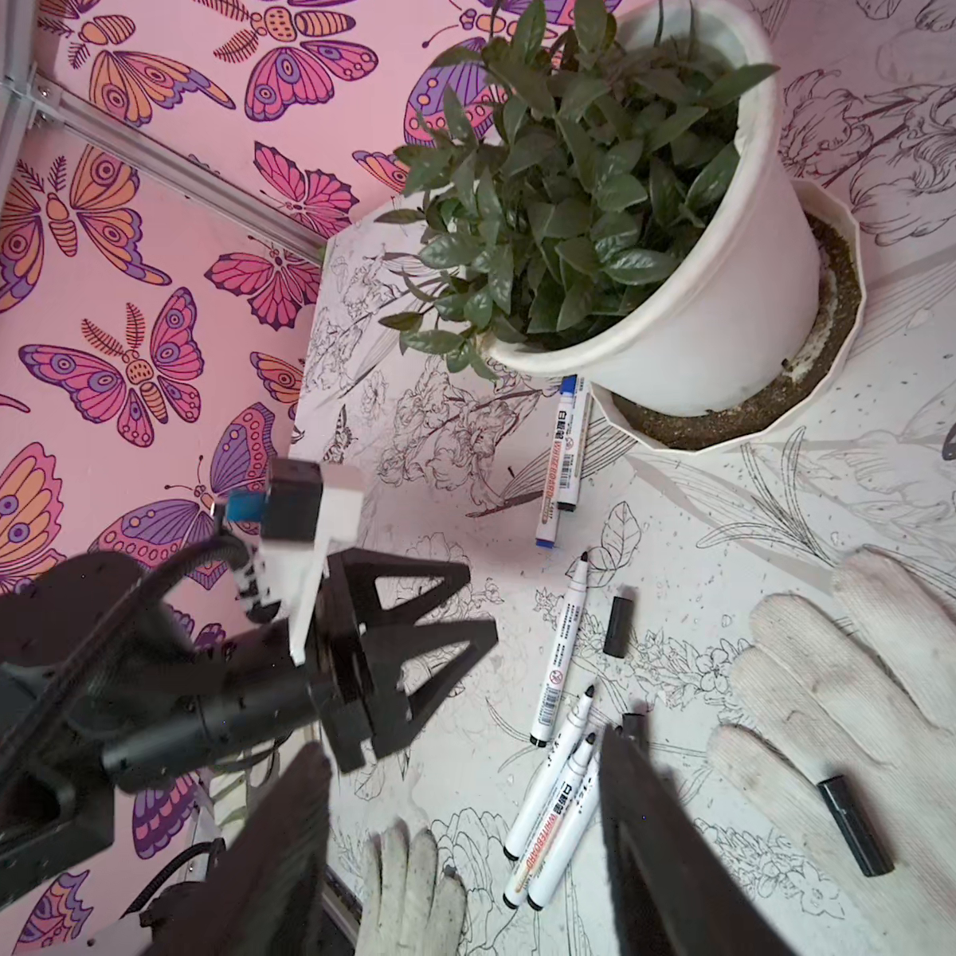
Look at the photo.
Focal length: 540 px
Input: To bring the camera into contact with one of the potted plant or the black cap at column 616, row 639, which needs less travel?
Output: the potted plant
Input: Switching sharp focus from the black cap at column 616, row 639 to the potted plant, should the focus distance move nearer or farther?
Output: nearer
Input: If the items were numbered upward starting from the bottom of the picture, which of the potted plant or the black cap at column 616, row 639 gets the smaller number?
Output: the black cap
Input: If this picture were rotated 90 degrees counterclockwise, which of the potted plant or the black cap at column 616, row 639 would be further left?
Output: the potted plant
